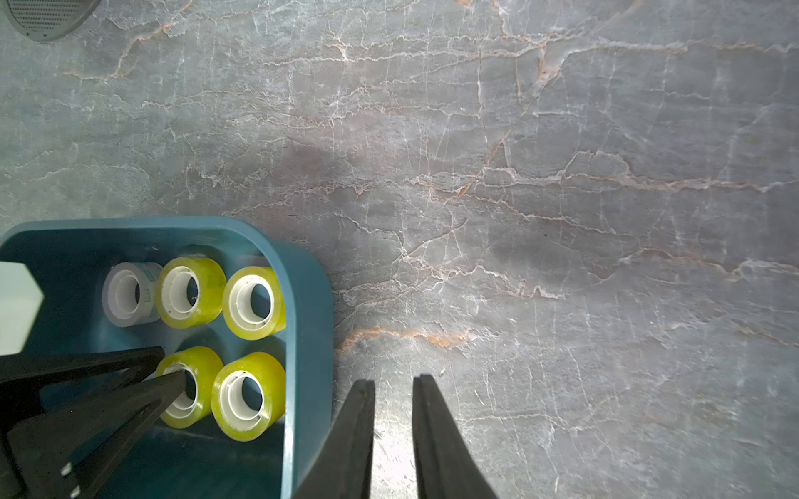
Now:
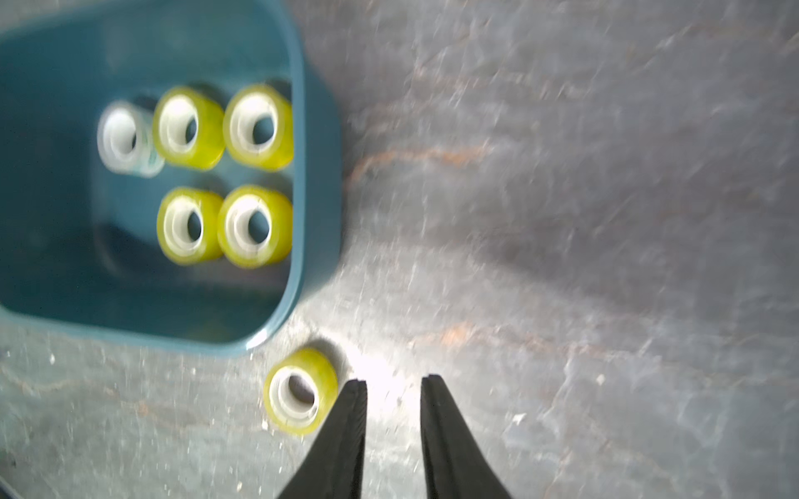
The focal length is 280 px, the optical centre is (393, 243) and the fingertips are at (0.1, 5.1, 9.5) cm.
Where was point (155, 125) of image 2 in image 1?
[158, 289]
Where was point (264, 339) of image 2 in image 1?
out of view
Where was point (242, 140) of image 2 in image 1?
[240, 313]
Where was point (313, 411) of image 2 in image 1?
out of view
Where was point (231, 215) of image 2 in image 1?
[225, 384]
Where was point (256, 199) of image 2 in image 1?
[251, 372]
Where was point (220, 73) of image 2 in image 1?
[220, 243]
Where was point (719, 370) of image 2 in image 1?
out of view
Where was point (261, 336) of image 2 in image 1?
out of view
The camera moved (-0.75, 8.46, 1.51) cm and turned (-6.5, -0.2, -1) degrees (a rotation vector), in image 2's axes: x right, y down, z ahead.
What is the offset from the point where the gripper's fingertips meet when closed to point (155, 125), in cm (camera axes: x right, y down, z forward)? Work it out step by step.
Same point in image 1: (158, 289)
Lens distortion: small, but non-square pixels can throw off triangulation
Depth: about 19.9 cm
Right of the camera: about -17.0 cm
Down from the camera: about -7.8 cm
From the fingertips = (right, down, depth) - fingertips = (-17.0, -7.8, 19.9) - (0.1, 5.1, 9.5) = (-17.1, -12.9, 10.4) cm
Would the fingertips close on that exact spot? no
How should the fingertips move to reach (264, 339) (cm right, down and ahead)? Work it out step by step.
Same point in image 1: out of view, so can't triangulate
Depth: about 12.7 cm
Right of the camera: about -5.9 cm
Down from the camera: about 4.1 cm
From the fingertips = (right, down, depth) - fingertips = (-5.9, 4.1, 12.7) - (0.1, 5.1, 9.5) = (-6.0, -1.0, 3.2) cm
Would the fingertips close on that exact spot? no
